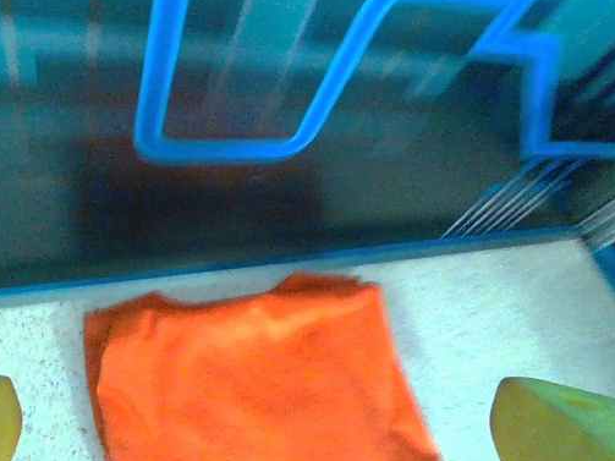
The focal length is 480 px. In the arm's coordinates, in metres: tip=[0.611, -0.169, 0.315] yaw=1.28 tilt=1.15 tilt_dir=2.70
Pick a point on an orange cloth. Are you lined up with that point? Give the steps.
Orange cloth: pixel (258, 407)
Spot straight below the gripper: below the picture
Offset right in the picture ≈ 0.089 m
Offset up in the picture ≈ 0.082 m
Picture right, in the arm's axes = (cos(yaw), sin(yaw)) = (cos(1.28), sin(1.28)) = (0.287, 0.958)
Picture up, in the arm's axes = (-sin(yaw), cos(yaw)) = (-0.958, 0.287)
Move = offset right × picture right + offset up × picture up = 0.089 × (0.287, 0.958) + 0.082 × (-0.958, 0.287) = (-0.053, 0.109) m
Target = tip + move = (0.611, -0.169) + (-0.053, 0.109) = (0.558, -0.060) m
Distance to move = √((-0.053)² + 0.109²) = 0.121 m
Lined up (within 0.02 m)? 0.121 ≥ 0.02, so no
